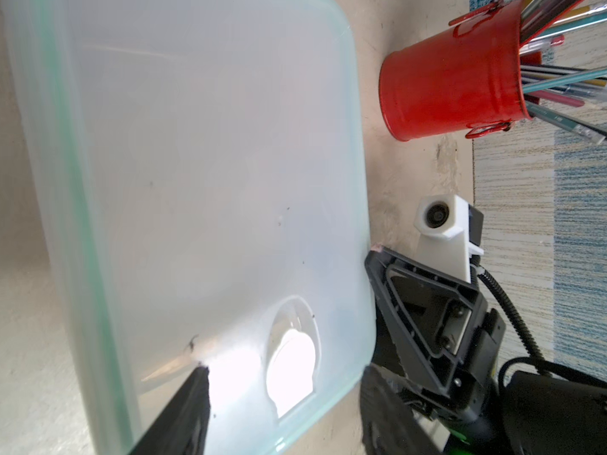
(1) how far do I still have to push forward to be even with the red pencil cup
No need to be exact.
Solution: 216 millimetres
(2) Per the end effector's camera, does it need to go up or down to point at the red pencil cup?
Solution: up
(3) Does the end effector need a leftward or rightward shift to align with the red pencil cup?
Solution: right
